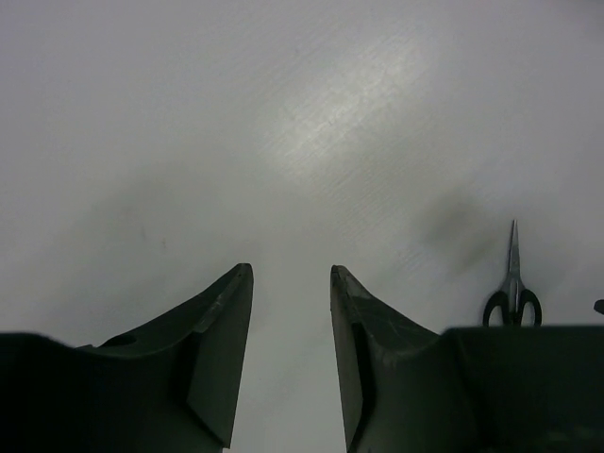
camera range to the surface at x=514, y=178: 0.319 m
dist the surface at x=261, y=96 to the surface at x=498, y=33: 0.200 m
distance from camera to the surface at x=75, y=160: 0.261 m
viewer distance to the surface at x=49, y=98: 0.252 m
